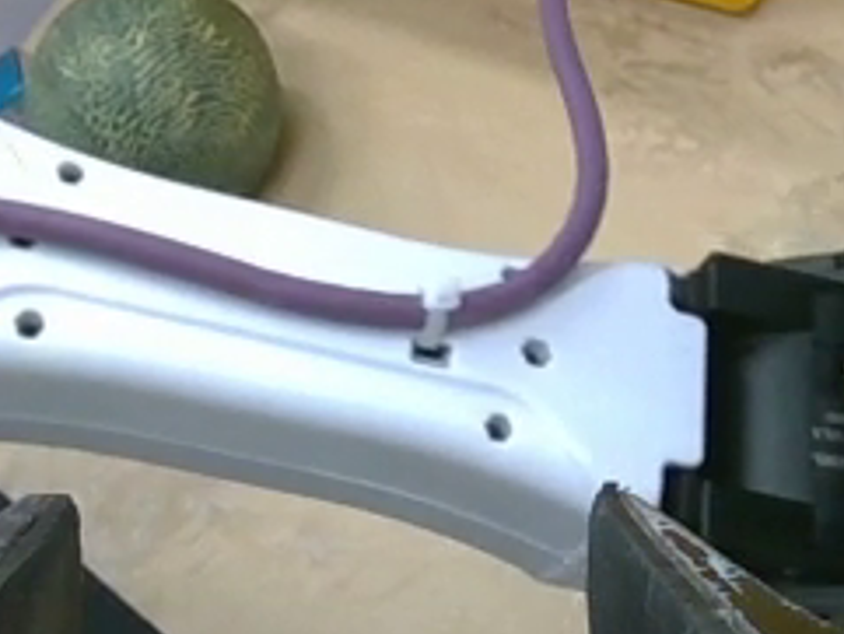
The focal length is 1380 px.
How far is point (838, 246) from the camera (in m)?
0.524
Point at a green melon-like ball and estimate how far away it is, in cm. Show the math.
Location: (152, 78)
Edge pixels: (47, 34), (283, 113)
Span in pixels = sqrt((283 - 47)^2 + (113 - 34)^2) = 249 px
Actual span ≈ 11.3 cm
Distance = focal length * actual span / span in pixels = 1380 * 11.3 / 249 = 62.6 cm
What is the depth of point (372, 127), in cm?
67.3
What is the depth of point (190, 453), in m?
0.279
